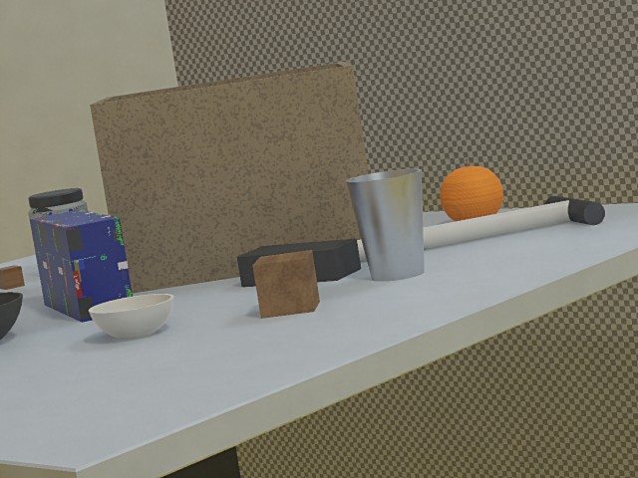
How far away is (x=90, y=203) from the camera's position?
208.14 inches

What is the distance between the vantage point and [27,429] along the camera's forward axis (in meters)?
1.239

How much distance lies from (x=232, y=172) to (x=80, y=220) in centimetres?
19.5

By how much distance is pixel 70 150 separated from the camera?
525.8 cm

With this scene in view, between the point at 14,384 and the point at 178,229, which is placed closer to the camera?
the point at 14,384

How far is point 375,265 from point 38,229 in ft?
1.307

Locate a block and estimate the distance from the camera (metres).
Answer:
(11, 277), 2.033 metres

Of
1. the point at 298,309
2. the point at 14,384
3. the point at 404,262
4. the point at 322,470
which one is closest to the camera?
the point at 14,384

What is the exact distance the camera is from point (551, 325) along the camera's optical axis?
7.249ft

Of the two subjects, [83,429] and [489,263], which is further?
[489,263]

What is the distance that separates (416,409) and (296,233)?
63.8 cm

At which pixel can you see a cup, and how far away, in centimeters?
[390, 222], 165.0 centimeters

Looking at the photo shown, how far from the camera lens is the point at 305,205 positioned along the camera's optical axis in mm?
1840

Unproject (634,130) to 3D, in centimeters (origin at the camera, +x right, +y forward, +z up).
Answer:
(40.4, 206.5, 13.9)

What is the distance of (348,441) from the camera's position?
2505 millimetres

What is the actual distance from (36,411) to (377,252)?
1.582 ft

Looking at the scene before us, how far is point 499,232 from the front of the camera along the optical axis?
1.853 m

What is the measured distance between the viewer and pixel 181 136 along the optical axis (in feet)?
5.988

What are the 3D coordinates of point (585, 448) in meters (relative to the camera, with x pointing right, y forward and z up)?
(0.366, 2.214, -0.288)
